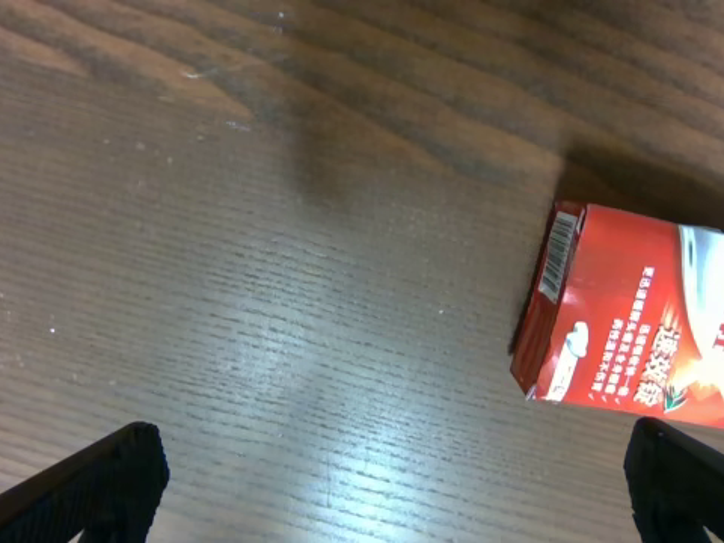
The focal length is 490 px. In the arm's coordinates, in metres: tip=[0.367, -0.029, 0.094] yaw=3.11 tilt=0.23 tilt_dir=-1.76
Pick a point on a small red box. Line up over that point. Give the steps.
Small red box: at (667, 302)
Spot straight below the gripper: (371, 298)
Error right in the picture ≈ 0.098 m
Error up in the picture ≈ 0.009 m
Picture right, in the arm's axes = (cos(yaw), sin(yaw)) = (cos(3.11), sin(3.11)) = (-1.000, 0.032)
Picture up, in the arm's axes = (-sin(yaw), cos(yaw)) = (-0.032, -1.000)
Move = error right * picture right + error up * picture up = 0.098 * (-1.000, 0.032) + 0.009 * (-0.032, -1.000) = (-0.098, -0.006) m
Goal = tip + move = (0.367, -0.029) + (-0.098, -0.006) = (0.269, -0.035) m
Distance to move = sqrt((-0.098)^2 + (-0.006)^2) = 0.098 m
Lined up before the move (within 0.02 m)? 0.098 >= 0.02, so no
